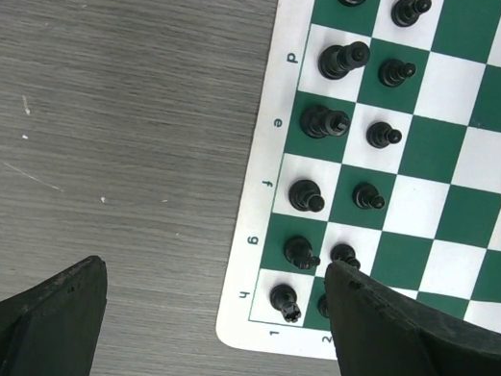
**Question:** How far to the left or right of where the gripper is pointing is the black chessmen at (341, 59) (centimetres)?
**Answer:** Close to 6.5 cm right.

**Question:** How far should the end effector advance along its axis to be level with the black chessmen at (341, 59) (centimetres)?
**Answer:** About 11.9 cm, forward only.

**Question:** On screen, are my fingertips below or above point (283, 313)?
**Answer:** In the image, the fingertips are above point (283, 313).

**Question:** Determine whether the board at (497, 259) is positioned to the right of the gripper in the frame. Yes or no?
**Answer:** Yes.

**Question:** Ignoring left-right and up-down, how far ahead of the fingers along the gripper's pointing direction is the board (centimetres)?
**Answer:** Approximately 7.6 cm.

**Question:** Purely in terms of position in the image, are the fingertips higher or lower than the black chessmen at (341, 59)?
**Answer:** In the image, the fingertips appear lower than the black chessmen at (341, 59).

